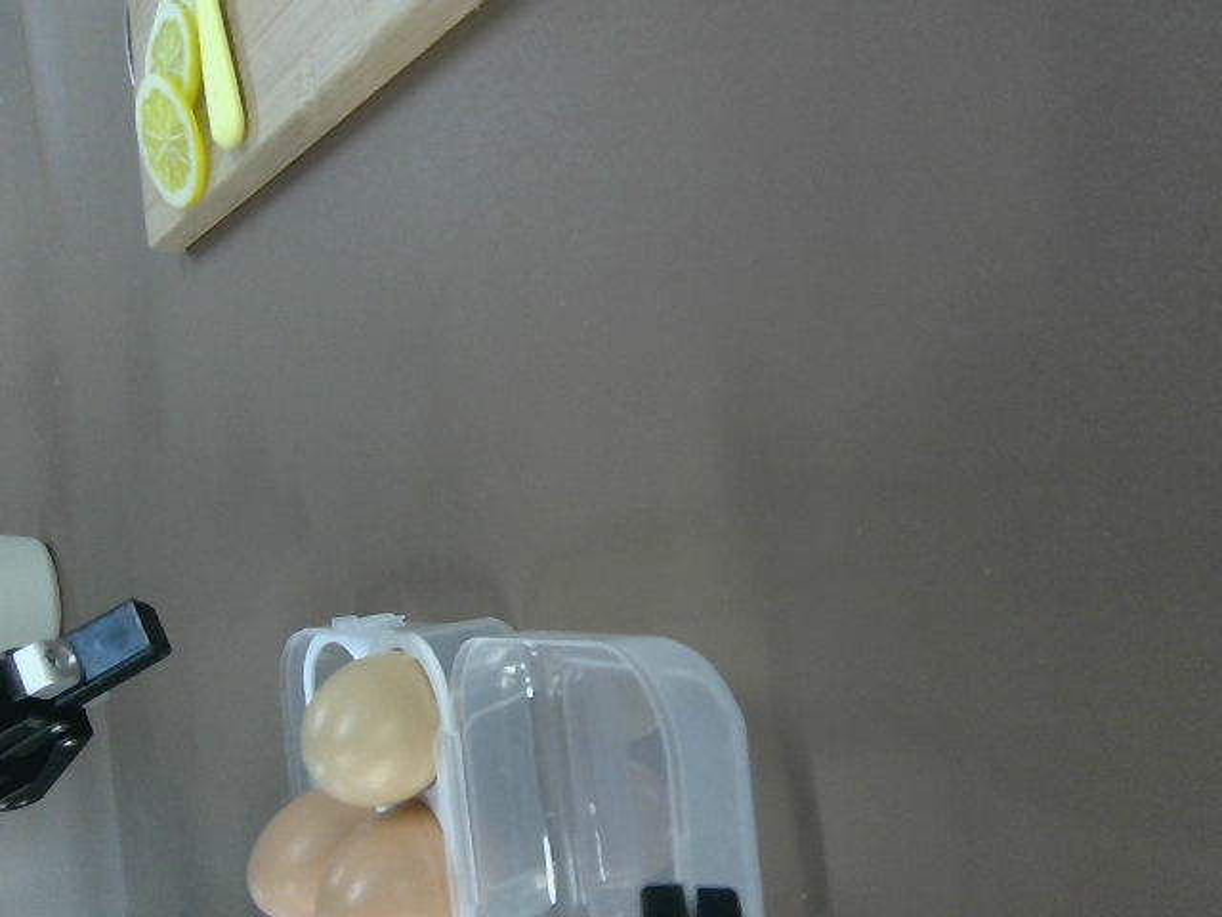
Prompt: Edge to edge, how wide is the egg near (371,721) in meters?
Response: ~0.039 m

